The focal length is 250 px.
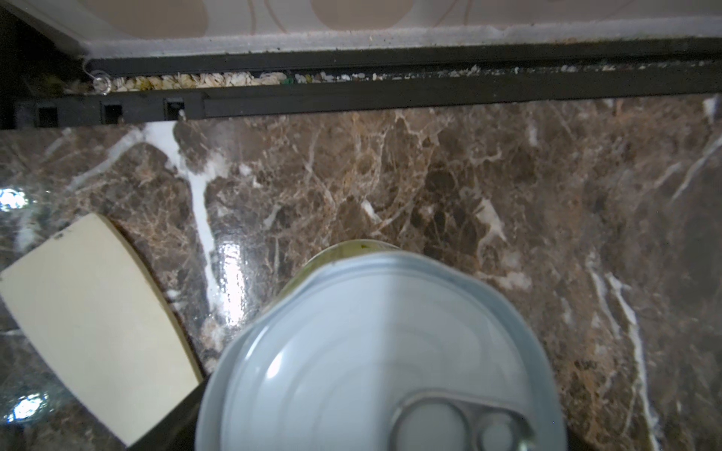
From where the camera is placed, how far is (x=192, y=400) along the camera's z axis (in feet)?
0.233

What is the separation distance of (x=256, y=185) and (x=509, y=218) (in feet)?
0.379

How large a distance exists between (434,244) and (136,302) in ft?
0.419

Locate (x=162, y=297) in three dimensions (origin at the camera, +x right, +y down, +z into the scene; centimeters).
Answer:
(-8.2, 2.8, 10.7)

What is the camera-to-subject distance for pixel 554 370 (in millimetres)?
119

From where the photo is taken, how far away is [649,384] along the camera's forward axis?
0.122 metres

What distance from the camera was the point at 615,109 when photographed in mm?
122

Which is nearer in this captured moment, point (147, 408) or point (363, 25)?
point (147, 408)

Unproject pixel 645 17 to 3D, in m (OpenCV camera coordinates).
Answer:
(0.185, -0.125, 0.163)

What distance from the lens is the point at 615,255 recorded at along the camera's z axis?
0.398 feet

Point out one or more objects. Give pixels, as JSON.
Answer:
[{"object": "green-labelled tin", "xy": [375, 351]}]

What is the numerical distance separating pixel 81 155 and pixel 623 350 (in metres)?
0.258

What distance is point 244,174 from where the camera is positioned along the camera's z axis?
0.360ft

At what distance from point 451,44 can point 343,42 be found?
0.230 ft

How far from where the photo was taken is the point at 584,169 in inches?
4.74

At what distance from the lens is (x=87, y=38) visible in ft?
0.465
